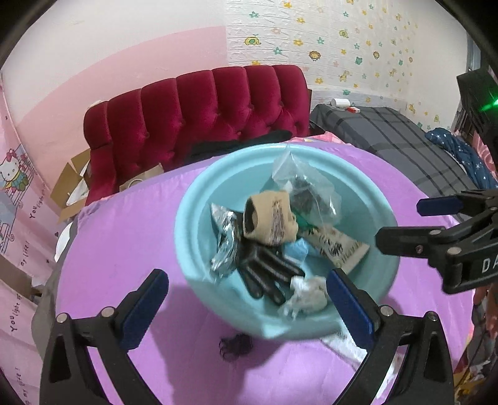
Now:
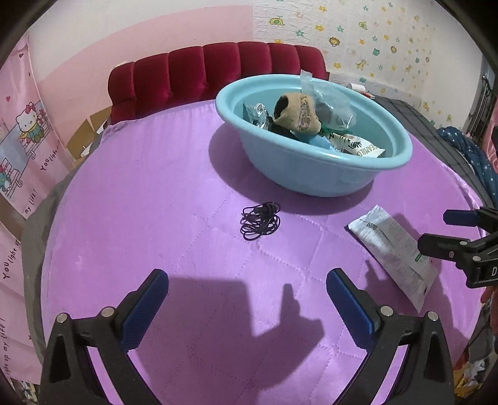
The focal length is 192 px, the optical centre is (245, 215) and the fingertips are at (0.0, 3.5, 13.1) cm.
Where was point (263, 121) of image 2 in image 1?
[231, 238]
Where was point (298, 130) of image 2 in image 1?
[270, 244]
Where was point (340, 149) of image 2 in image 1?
[319, 251]
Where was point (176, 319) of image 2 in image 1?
out of view
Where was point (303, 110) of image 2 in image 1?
[276, 219]
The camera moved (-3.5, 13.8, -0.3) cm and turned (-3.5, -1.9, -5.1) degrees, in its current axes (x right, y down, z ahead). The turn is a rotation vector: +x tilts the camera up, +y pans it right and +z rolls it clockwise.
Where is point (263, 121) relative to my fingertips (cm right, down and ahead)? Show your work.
In image 1: (231, 238)
Lens distortion: too large to triangulate
Estimated depth ≈ 23.0 cm
Right of the camera ≈ 2.3 cm
Down from the camera ≈ -12.3 cm
From the fingertips = (right, down, depth) − fingertips = (2.3, -12.3, 23.0) − (0.0, 3.5, 13.1) = (2.3, -15.8, 9.9) cm
Is that point where the fingertips would close? no
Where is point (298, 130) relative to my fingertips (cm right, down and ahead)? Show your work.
In image 1: (270, 244)
Lens distortion: too large to triangulate
Estimated depth ≈ 23.3 cm
Right of the camera ≈ 7.0 cm
Down from the camera ≈ -11.5 cm
From the fingertips = (right, down, depth) − fingertips = (7.0, -11.5, 23.3) − (0.0, 3.5, 13.1) = (7.0, -15.0, 10.2) cm
Is that point where the fingertips would close? no
